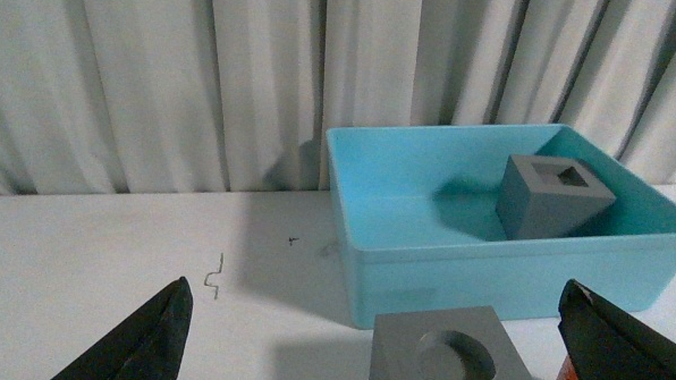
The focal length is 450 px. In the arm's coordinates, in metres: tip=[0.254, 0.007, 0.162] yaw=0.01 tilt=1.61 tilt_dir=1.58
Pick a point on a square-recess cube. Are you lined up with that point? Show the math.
Square-recess cube: pixel (550, 194)
Spot straight below the gripper: below the picture
Error right in the picture ~ 0.232 m
Error up in the picture ~ 0.331 m
Picture right, in the arm's axes = (cos(yaw), sin(yaw)) = (cos(0.01), sin(0.01)) = (1.000, 0.010)
Picture up, in the arm's axes = (-sin(yaw), cos(yaw)) = (-0.010, 1.000)
Move = error right * picture right + error up * picture up = 0.232 * (1.000, 0.010) + 0.331 * (-0.010, 1.000) = (0.229, 0.333) m
Target = tip + move = (0.254, 0.007) + (0.229, 0.333) = (0.483, 0.340) m
Distance to move = sqrt(0.229**2 + 0.333**2) = 0.404 m
Lined up (within 0.02 m)? 0.404 >= 0.02, so no
